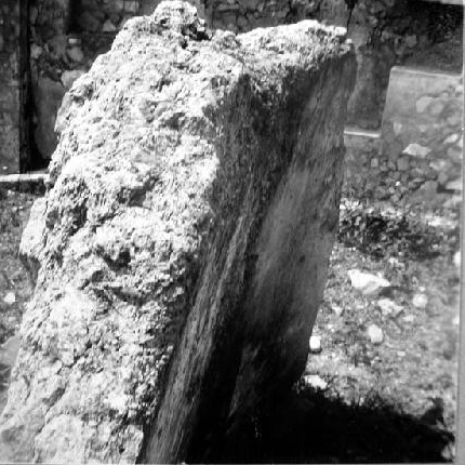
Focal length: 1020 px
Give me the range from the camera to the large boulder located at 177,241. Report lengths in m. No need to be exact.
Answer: 2.05 meters
